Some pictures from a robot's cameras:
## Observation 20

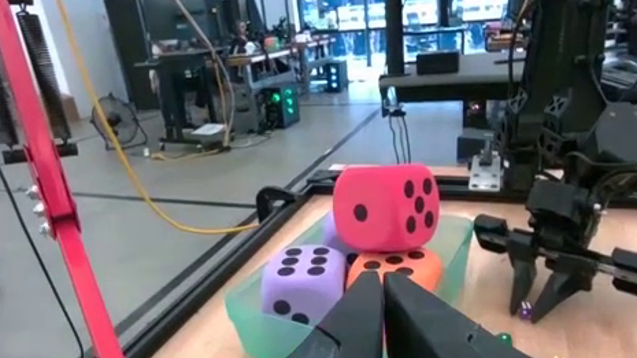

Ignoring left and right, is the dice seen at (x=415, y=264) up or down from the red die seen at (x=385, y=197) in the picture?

down

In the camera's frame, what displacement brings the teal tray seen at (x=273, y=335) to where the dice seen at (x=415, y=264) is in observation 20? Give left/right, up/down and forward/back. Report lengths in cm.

12.8 centimeters to the right, then 6.0 centimeters up, then 1.9 centimeters forward

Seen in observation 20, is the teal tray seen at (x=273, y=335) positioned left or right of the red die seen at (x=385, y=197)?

left

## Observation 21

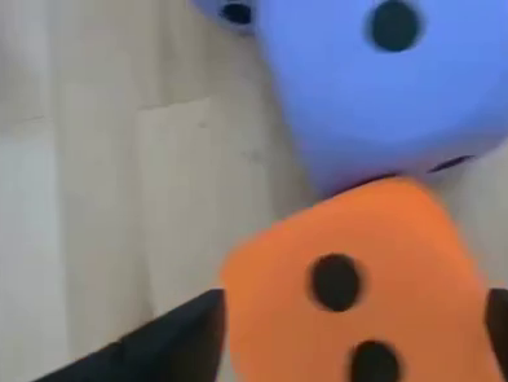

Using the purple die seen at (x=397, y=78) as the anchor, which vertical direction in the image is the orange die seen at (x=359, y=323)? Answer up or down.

down

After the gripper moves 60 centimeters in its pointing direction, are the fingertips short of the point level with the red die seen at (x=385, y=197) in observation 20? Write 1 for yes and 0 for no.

0

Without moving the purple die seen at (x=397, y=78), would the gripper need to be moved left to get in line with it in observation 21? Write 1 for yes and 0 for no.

0

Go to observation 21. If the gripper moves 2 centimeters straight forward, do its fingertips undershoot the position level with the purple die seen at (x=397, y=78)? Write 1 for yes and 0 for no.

1

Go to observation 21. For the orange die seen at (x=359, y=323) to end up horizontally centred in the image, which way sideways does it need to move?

left

